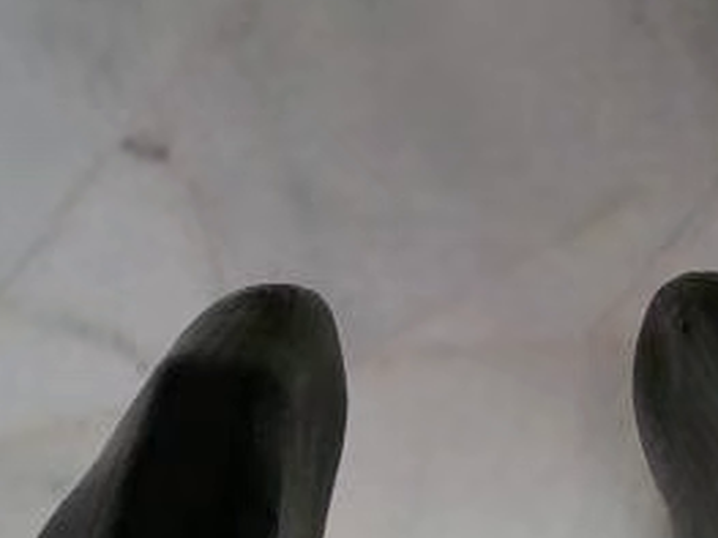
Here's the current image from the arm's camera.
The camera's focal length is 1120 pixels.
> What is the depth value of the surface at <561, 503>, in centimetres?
About 64.6 cm
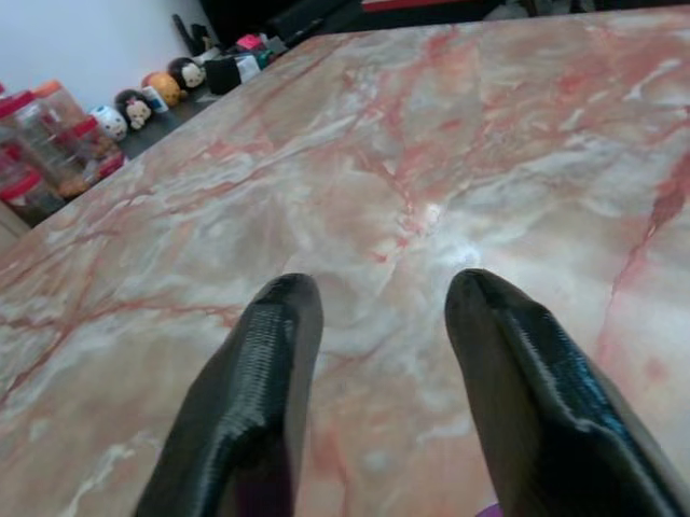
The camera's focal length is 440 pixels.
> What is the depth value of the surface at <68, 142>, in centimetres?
About 115.9 cm
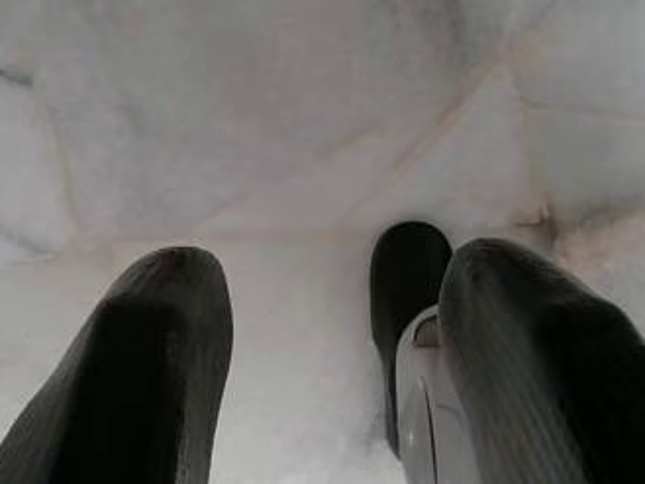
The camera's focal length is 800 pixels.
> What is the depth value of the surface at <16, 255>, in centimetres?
About 66.2 cm
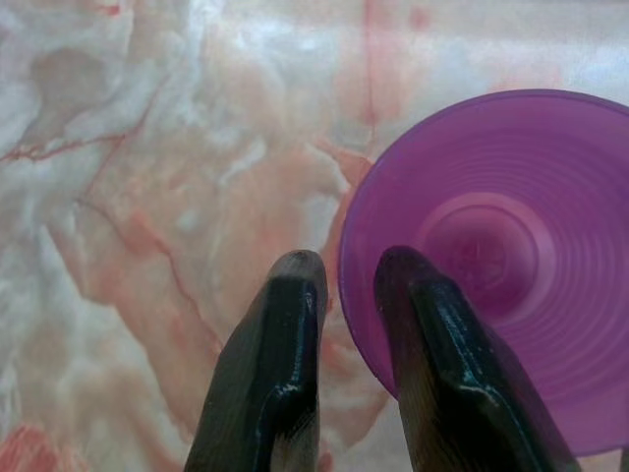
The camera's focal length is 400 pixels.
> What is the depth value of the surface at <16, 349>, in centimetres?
About 21.0 cm
